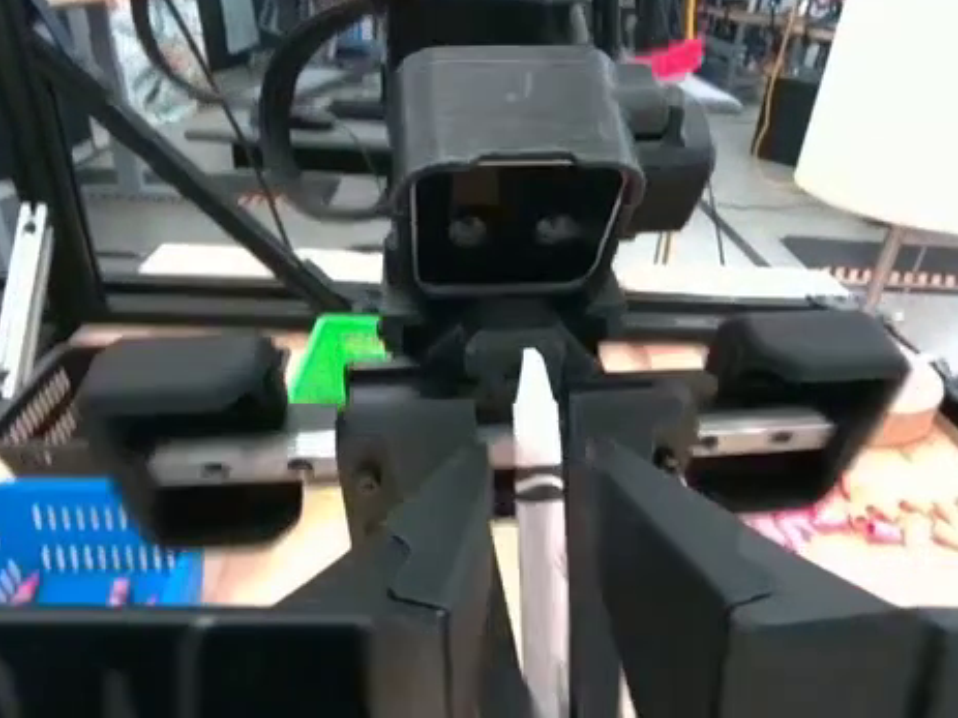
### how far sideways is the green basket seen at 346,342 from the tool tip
11.2 cm left

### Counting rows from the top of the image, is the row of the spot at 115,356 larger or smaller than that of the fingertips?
Smaller

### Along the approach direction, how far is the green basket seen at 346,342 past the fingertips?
36.6 cm

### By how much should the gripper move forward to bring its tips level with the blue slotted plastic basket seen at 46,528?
19.1 cm

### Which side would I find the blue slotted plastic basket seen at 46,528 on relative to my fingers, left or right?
Left

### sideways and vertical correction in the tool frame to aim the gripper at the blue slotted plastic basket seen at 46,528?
23.5 cm left, then 15.0 cm down

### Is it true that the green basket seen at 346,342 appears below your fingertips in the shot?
No

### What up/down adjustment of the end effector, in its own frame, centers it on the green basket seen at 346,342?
11.2 cm down

